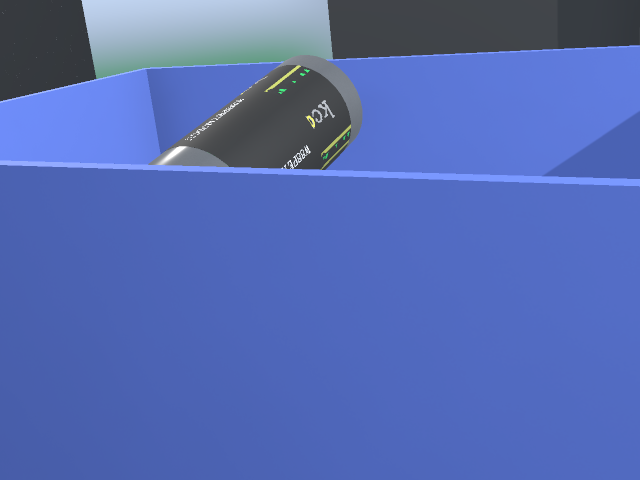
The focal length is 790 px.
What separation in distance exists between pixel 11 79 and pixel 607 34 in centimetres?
188.8

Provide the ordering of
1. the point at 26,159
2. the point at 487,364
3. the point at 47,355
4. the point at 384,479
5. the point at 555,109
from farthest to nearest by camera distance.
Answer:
the point at 26,159 → the point at 555,109 → the point at 47,355 → the point at 384,479 → the point at 487,364

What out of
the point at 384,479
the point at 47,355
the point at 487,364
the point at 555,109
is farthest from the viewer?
the point at 555,109

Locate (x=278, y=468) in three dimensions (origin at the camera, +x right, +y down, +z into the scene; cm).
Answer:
(-1.4, 7.5, 25.8)

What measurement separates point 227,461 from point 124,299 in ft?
0.21

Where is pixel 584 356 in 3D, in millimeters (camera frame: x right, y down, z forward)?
(65, 29, 195)

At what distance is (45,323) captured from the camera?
29.0 cm

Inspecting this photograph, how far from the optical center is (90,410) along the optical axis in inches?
11.60

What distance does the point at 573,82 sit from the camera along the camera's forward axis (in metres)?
0.42

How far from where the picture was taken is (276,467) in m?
0.26

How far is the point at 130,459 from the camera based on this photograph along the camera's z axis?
29.3 centimetres

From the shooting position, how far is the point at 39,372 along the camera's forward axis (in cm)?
30.2

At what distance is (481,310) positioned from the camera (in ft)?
0.67

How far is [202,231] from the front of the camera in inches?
9.43

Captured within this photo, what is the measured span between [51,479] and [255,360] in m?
0.13

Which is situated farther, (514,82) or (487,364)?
(514,82)

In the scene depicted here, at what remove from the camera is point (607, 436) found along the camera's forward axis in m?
0.20

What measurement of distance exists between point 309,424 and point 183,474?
0.06 meters

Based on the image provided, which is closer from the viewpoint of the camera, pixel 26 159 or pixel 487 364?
pixel 487 364

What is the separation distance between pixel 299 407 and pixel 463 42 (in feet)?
1.52

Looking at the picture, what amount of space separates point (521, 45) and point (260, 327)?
0.45m

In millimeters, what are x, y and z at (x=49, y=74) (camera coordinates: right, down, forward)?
(-751, -459, 2193)

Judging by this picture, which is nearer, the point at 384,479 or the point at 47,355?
the point at 384,479
